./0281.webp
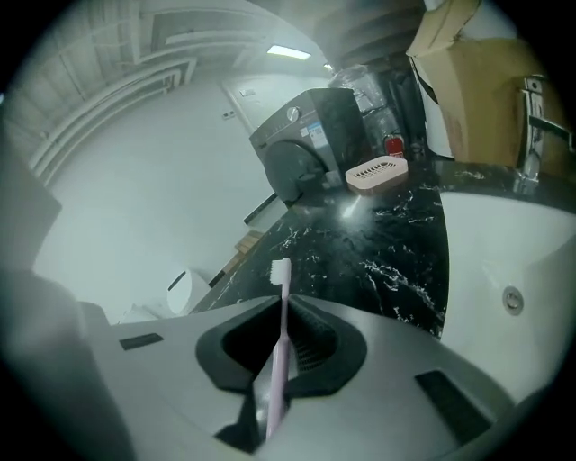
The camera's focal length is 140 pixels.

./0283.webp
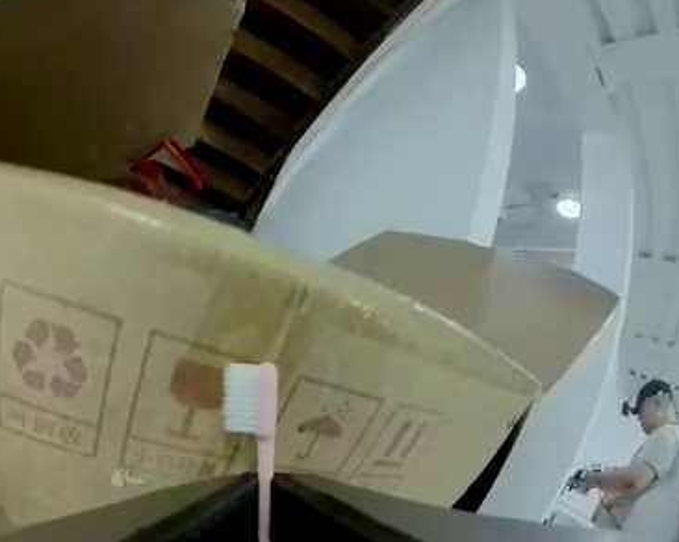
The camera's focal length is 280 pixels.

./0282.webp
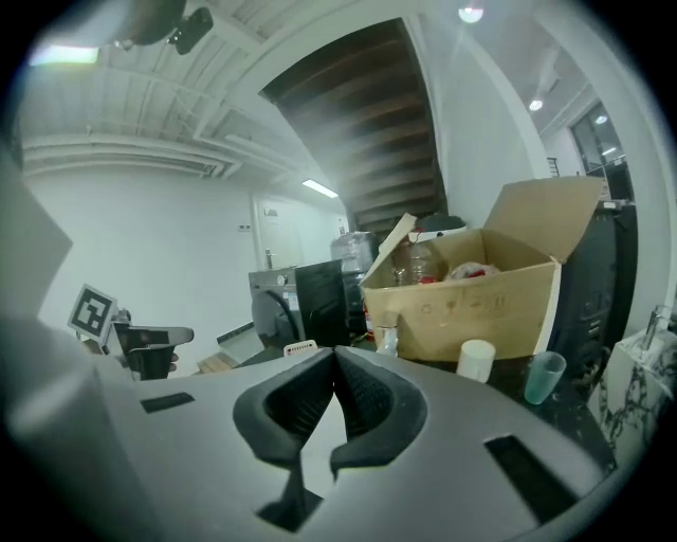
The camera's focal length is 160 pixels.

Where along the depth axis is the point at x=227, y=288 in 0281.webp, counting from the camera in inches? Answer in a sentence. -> Relative to the camera, the point at x=227, y=288 in 0281.webp sits at a depth of 8.1 in.
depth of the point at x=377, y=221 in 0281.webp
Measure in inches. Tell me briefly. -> The point at x=377, y=221 in 0281.webp sits 6.5 in from the camera.
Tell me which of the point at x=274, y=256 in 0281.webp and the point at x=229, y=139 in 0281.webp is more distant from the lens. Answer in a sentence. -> Of the point at x=274, y=256 in 0281.webp and the point at x=229, y=139 in 0281.webp, the one with the larger depth is the point at x=229, y=139 in 0281.webp.
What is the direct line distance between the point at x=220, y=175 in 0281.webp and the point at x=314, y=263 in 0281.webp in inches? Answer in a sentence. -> The actual distance between the point at x=220, y=175 in 0281.webp and the point at x=314, y=263 in 0281.webp is close to 73.5 in.
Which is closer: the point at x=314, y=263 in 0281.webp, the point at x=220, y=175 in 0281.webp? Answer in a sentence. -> Checking the point at x=314, y=263 in 0281.webp against the point at x=220, y=175 in 0281.webp, the one with less depth is the point at x=314, y=263 in 0281.webp.
